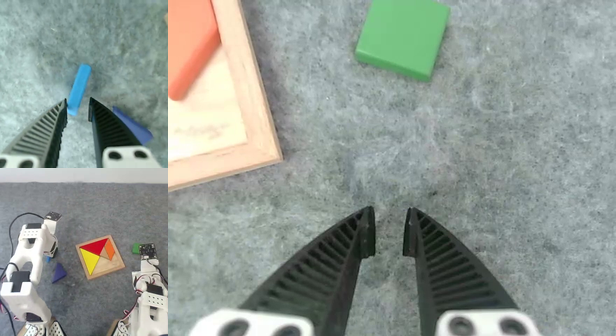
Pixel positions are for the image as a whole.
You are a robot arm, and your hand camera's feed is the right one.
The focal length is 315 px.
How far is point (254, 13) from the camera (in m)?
0.144
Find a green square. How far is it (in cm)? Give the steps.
Location: (404, 35)
Edges: (365, 21), (440, 44)
Apparent span = √((440 − 365)² + (44 − 21)²) = 78 px
Actual span ≈ 3.5 cm
Depth = focal length × actual span / apparent span = 315 × 3.5 / 78 = 14.1 cm
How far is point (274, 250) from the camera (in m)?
0.136
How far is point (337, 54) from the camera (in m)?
0.149
